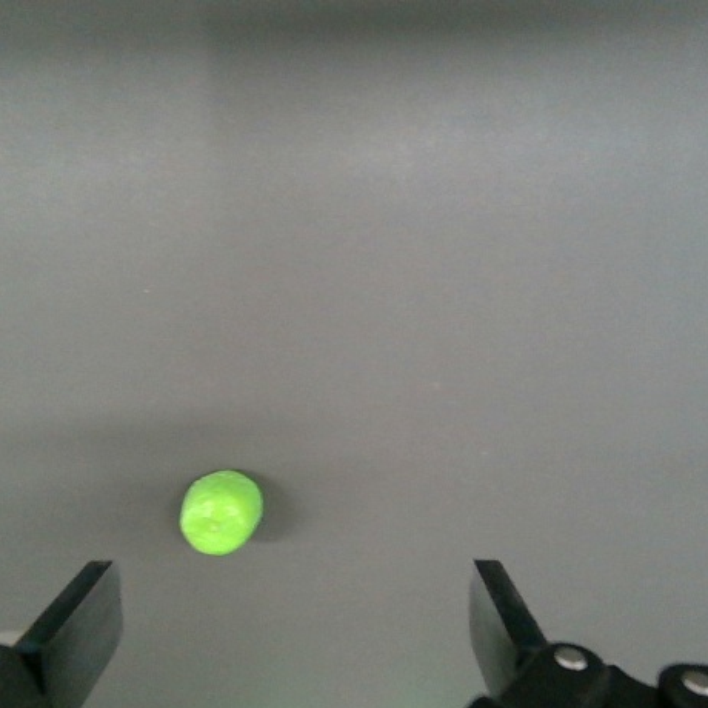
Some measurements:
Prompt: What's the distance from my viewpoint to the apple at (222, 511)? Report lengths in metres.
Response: approx. 0.538 m

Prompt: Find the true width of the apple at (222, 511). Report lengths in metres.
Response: approx. 0.079 m

